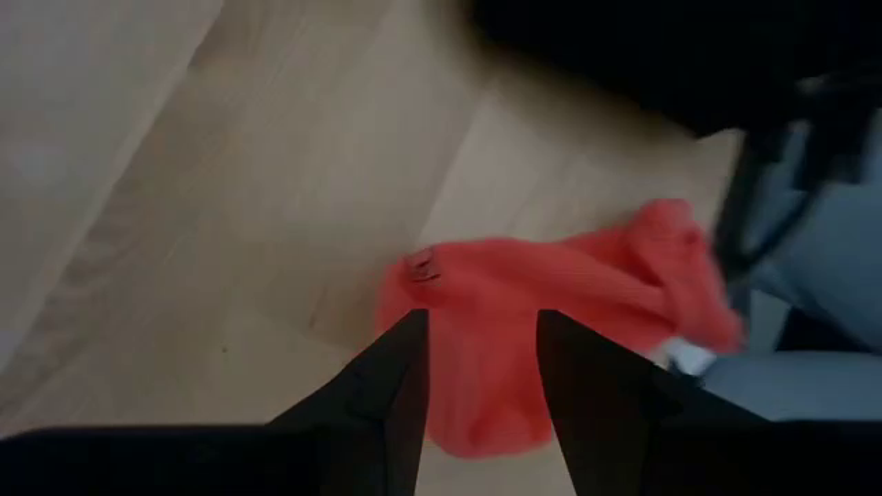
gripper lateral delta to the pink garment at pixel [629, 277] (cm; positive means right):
5.0
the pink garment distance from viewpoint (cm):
14.5
